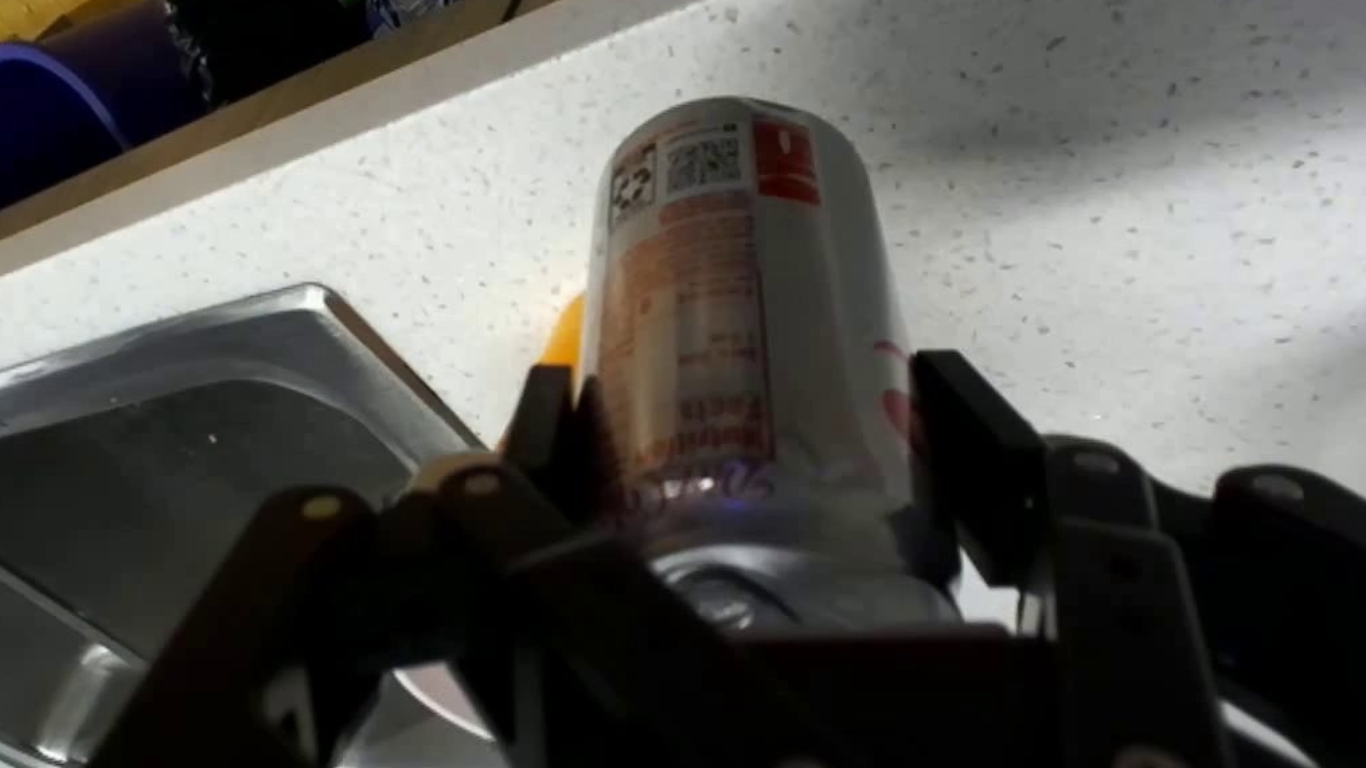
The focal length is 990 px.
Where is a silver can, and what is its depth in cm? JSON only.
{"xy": [745, 350], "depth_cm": 14.6}
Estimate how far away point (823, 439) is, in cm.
13.5
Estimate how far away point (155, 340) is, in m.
0.395
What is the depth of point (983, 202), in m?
0.259
